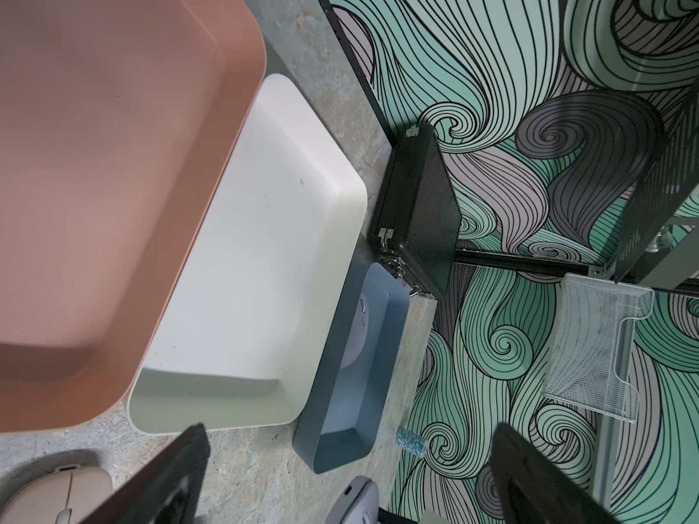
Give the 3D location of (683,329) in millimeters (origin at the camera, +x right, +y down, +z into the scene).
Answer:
(724, 137, 633)

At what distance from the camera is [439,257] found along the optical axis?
0.60 metres

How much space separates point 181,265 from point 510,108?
46.3cm

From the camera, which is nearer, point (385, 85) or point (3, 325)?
point (3, 325)

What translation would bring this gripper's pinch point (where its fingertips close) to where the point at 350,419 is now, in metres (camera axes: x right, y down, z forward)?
(0.001, 0.199, 0.400)

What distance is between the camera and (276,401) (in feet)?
1.06

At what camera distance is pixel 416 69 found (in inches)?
16.09

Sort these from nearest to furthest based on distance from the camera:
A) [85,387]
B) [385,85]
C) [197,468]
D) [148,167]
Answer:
[197,468] < [85,387] < [148,167] < [385,85]

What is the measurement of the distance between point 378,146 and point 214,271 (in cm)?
31.5

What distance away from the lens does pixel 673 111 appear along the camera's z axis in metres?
0.36

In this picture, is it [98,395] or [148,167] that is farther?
[148,167]

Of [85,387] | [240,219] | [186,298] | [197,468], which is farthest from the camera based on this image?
[240,219]

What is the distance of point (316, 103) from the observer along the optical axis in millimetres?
333

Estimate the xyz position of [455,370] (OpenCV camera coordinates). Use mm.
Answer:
(297, 286, 820)

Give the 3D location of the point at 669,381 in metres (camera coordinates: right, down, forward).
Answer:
(0.679, 0.238, 0.619)

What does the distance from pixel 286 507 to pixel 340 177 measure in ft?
1.34

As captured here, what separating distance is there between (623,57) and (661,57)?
0.03 m

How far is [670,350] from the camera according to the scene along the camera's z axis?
2.072 ft

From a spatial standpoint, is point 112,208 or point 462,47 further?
point 462,47

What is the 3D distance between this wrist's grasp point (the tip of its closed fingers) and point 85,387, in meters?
0.18

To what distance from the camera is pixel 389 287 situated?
522mm

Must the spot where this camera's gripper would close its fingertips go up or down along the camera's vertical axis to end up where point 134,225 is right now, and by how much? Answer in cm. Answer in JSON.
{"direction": "up", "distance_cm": 7.6}

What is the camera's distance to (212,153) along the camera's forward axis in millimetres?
211

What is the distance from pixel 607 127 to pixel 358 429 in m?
0.57

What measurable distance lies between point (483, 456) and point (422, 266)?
1.791 feet

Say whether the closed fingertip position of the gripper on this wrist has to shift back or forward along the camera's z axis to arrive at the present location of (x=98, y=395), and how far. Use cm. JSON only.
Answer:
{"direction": "forward", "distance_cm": 7.7}

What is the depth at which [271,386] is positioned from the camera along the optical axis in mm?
328
